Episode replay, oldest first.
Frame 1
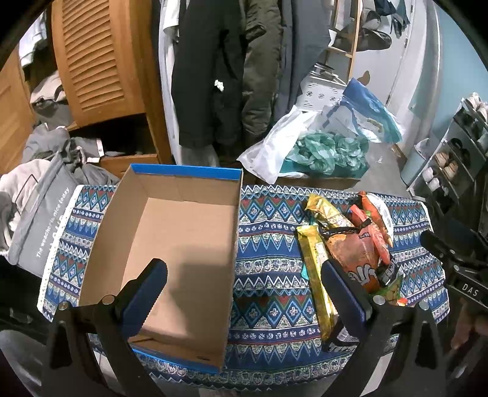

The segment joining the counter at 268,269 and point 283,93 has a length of eighteen inches.
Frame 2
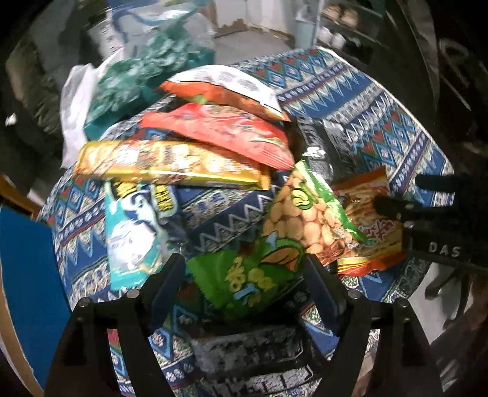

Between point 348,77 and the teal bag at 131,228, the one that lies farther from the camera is point 348,77.
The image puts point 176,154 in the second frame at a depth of seven inches.
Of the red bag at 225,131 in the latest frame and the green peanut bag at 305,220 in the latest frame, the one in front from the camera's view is the green peanut bag.
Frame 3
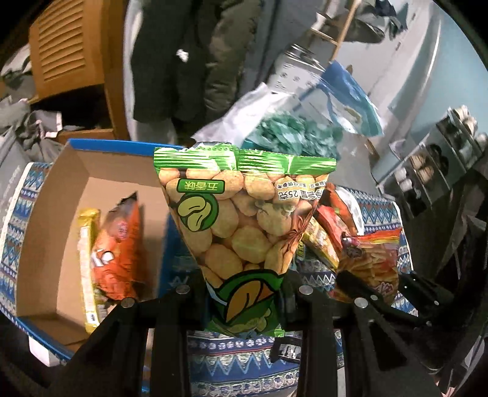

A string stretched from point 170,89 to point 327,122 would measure seventeen inches.
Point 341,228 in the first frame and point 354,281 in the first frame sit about ten inches from each other.
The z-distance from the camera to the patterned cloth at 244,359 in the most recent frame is eight inches.
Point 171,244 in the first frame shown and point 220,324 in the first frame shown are seven inches apart.
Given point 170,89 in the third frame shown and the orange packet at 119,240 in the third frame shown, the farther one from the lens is point 170,89 in the third frame shown.
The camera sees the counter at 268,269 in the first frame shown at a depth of twelve inches.
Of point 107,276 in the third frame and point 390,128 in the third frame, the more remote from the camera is point 390,128 in the third frame.
